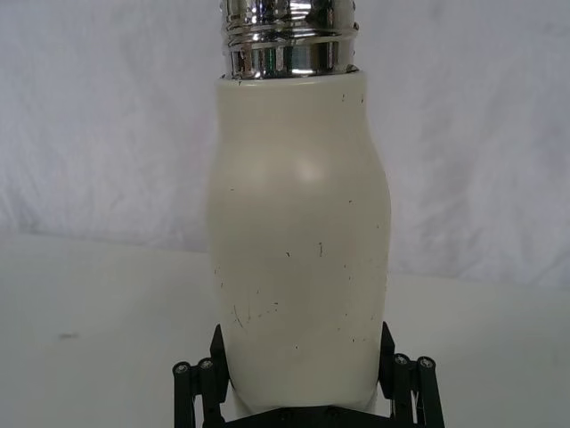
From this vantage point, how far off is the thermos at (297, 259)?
11.2cm
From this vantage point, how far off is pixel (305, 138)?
10.4cm
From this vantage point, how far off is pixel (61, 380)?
26.5cm
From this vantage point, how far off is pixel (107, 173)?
50.6cm
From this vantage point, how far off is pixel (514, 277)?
42.9cm
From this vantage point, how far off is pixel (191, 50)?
40.2cm
